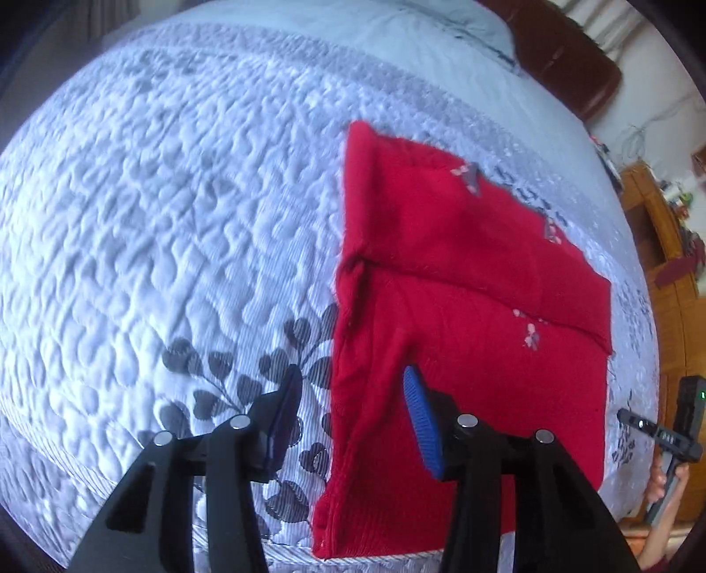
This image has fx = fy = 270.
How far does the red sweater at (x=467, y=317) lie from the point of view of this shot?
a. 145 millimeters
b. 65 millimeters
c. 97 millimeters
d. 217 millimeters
d
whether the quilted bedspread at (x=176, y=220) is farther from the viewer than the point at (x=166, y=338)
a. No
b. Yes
b
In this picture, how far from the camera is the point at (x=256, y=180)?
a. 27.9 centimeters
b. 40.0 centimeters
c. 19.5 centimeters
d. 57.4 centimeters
c
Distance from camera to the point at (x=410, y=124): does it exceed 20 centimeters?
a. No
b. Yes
b
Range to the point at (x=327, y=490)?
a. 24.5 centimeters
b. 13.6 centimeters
b
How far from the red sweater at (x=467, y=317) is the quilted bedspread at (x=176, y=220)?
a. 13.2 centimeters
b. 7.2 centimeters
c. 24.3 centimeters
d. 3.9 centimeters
c
